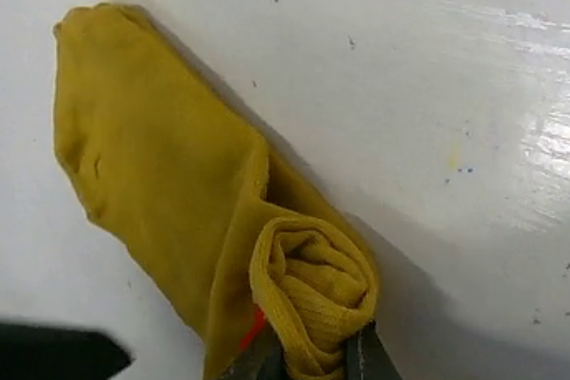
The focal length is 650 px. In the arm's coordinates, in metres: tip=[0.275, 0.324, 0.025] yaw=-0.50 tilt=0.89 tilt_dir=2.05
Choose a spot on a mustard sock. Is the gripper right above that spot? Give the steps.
Mustard sock: pixel (149, 185)
Where the gripper would land: (364, 314)
Gap right in the picture ~ -0.071 m
Gap up in the picture ~ 0.020 m
Picture right, in the arm's axes = (cos(yaw), sin(yaw)) = (cos(-0.50), sin(-0.50)) = (0.878, -0.479)
Picture up, in the arm's axes = (-sin(yaw), cos(yaw)) = (0.479, 0.878)
Move = gap right * picture right + gap up * picture up = -0.071 * (0.878, -0.479) + 0.020 * (0.479, 0.878) = (-0.053, 0.052) m
Target = tip + move = (0.275, 0.324) + (-0.053, 0.052) = (0.222, 0.376) m
Length of the move = sqrt((-0.053)**2 + 0.052**2) = 0.074 m
Lined up (within 0.02 m)? 0.074 >= 0.02, so no
